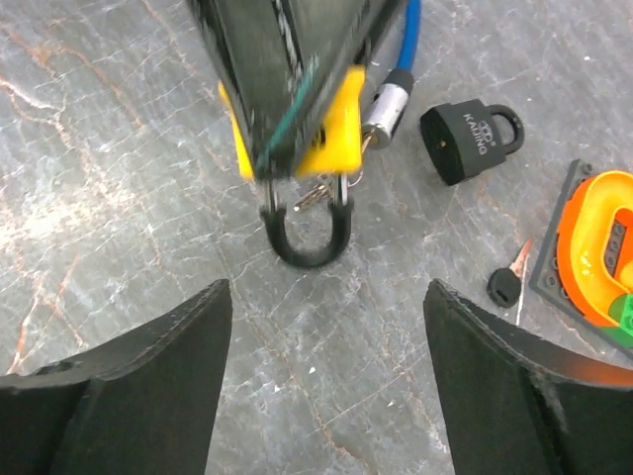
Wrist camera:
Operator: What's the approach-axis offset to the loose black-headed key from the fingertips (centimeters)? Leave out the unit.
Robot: 9.1
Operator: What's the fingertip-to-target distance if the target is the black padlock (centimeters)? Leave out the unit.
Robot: 19.7
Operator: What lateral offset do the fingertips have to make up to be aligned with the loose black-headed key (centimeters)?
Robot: 12.9 right
